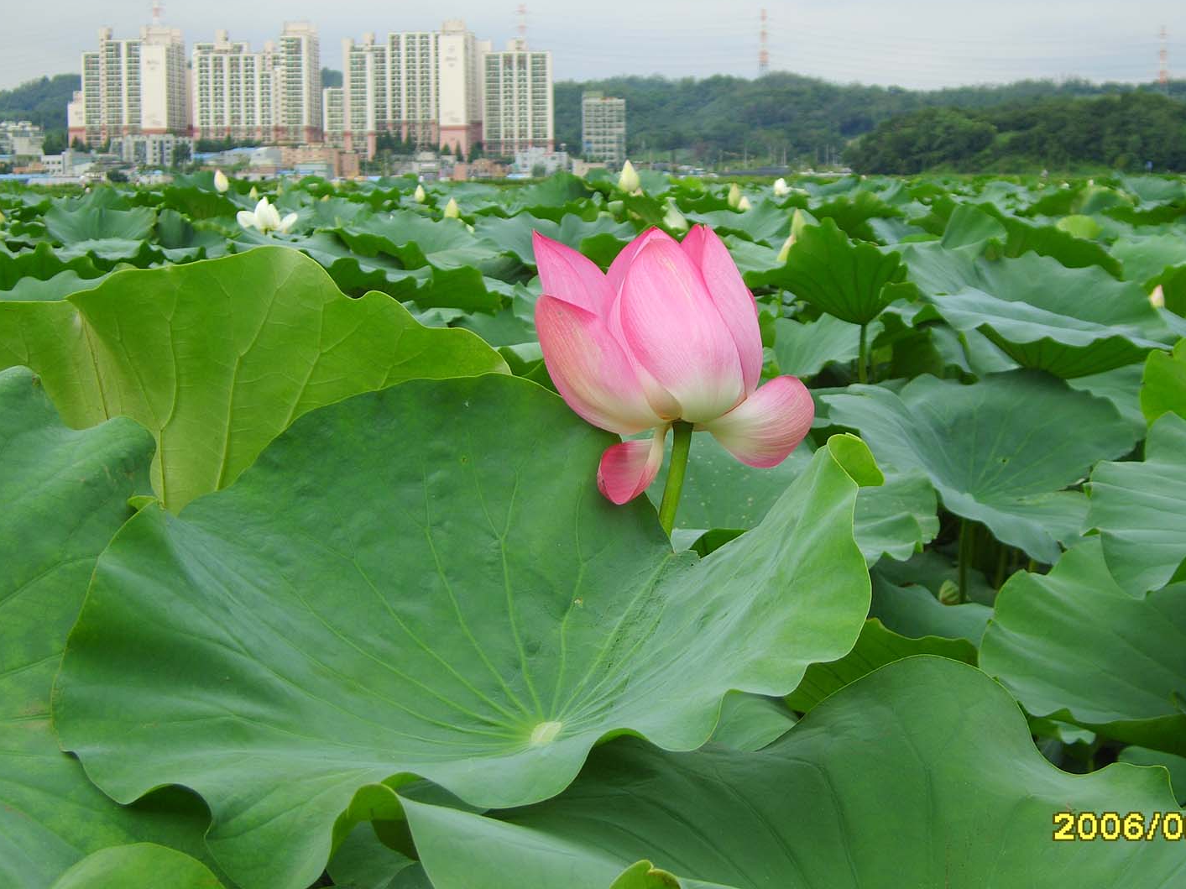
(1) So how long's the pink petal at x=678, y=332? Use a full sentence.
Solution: The estimated length of the pink petal at x=678, y=332 is 11.6 cm.
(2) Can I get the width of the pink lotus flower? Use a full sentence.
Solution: The real-world width of the pink lotus flower is close to 17.0 cm.
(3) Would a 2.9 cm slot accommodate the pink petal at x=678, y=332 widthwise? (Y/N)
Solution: N.
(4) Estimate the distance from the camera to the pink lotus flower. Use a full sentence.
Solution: The depth at the pink lotus flower is 112.1 cm.
